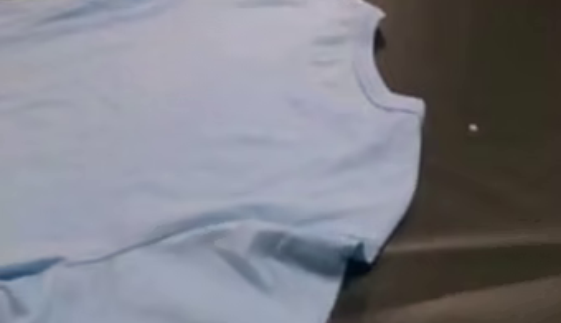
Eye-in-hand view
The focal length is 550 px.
Operator: how far away is the point at <113, 99> from the camera in this shot
Use centimeters.
Robot: approximately 43.0 cm
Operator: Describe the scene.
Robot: A light blue shirt is laid out on a dark, brownish surface, with its neckline toward the right. The fabric has some folds and wrinkles, especially along the lower part. A tiny pale speck lies on the dark surface to the right of the shirt.
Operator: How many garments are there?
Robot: There is one garment.
Operator: How far off is the point at <136, 106> from whoever took this picture, in centimeters?
Robot: approximately 41.9 cm
Operator: What is the distance between the camera and the T-shirt near <84, 135>, in centimeters?
Robot: approximately 39.5 cm
